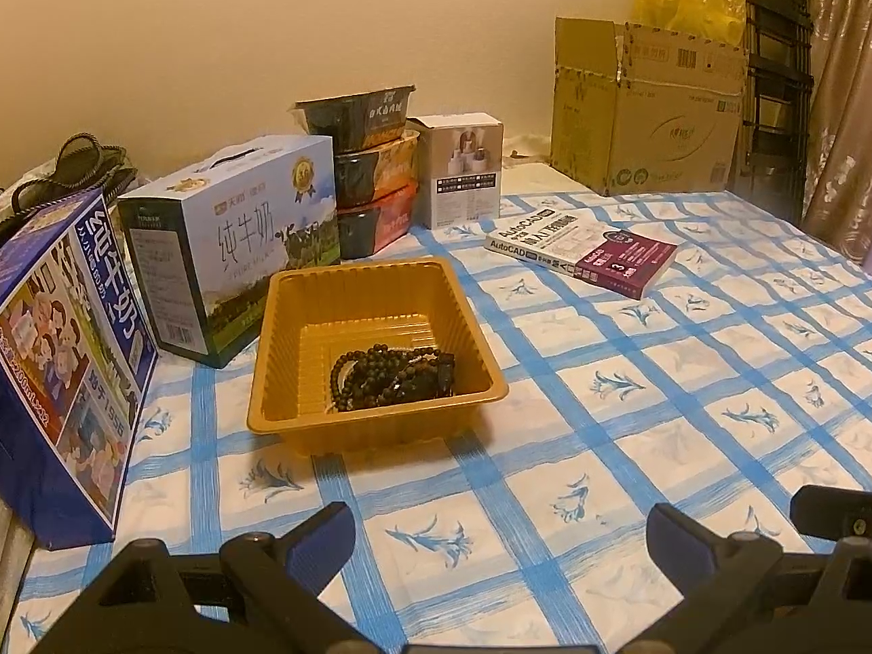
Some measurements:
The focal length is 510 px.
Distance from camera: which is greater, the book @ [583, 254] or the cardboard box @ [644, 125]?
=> Looks like the cardboard box.
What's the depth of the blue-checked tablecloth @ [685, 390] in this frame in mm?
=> Roughly 522 millimeters from the viewpoint.
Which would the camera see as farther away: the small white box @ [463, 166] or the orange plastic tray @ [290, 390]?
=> That would be the small white box.
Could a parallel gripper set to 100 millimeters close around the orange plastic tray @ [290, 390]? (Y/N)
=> N
